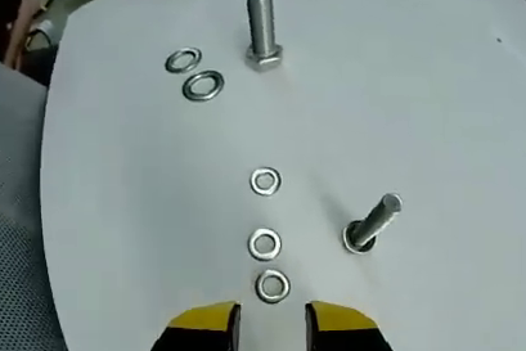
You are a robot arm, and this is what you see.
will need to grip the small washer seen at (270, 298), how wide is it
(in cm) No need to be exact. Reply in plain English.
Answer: For the small washer seen at (270, 298), the width is 2 cm.
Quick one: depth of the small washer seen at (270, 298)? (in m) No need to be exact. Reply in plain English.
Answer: The small washer seen at (270, 298) appears at a camera distance of 0.14 m.
